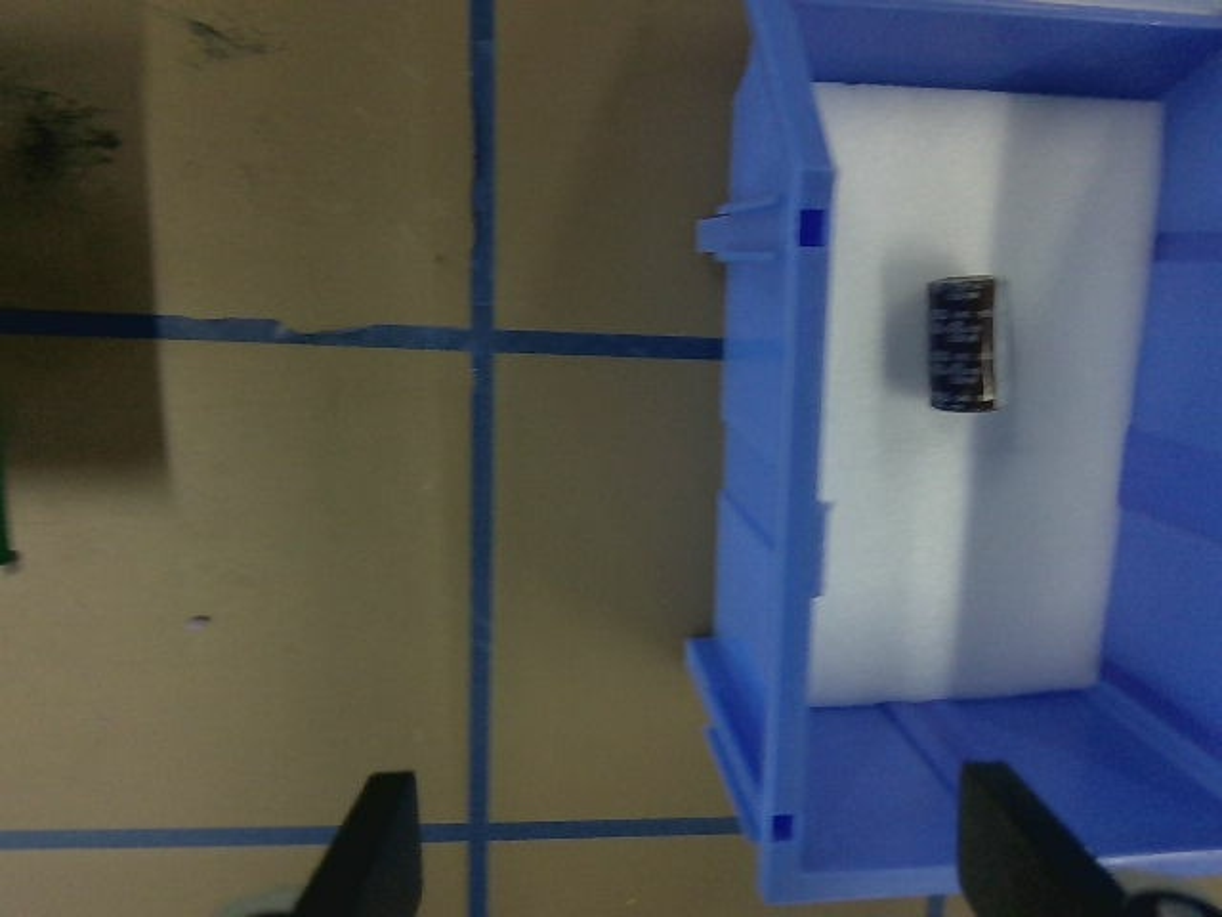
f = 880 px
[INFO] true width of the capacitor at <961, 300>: 0.028 metres.
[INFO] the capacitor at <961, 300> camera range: 0.360 metres.
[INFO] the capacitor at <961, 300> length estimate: 0.055 metres.
